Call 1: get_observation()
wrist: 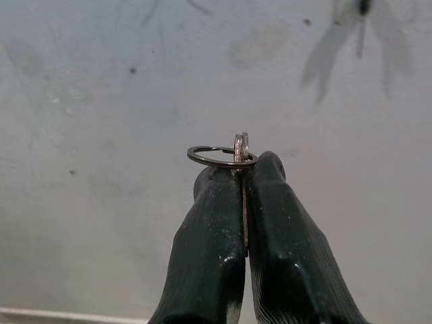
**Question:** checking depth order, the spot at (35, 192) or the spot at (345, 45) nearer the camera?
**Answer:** the spot at (345, 45)

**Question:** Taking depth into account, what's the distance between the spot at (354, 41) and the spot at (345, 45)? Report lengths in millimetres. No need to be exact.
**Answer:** 10 millimetres

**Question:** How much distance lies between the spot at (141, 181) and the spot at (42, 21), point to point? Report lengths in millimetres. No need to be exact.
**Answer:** 274 millimetres

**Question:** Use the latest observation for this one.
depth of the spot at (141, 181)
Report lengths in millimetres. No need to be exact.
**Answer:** 486 millimetres

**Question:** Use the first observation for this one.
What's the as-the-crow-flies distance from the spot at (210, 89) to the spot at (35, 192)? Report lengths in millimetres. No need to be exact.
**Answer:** 430 millimetres

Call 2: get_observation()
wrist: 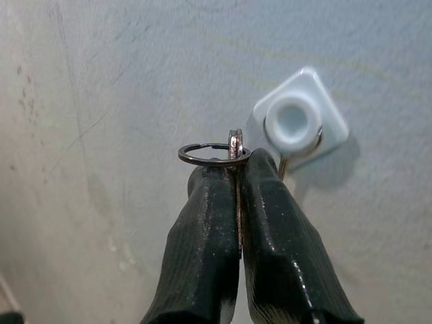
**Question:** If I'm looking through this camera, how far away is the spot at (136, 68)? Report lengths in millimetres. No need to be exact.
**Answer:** 222 millimetres

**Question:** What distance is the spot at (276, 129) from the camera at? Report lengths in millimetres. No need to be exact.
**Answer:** 135 millimetres

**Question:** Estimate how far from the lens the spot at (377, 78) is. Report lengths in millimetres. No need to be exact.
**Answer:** 109 millimetres

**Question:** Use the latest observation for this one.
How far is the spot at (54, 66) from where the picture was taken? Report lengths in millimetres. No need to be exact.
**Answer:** 311 millimetres

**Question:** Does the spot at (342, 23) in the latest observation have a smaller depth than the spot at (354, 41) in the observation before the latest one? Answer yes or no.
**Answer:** yes

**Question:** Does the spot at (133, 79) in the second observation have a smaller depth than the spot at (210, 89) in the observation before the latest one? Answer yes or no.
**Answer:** yes

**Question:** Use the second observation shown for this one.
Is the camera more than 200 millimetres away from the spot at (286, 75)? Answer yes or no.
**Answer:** no

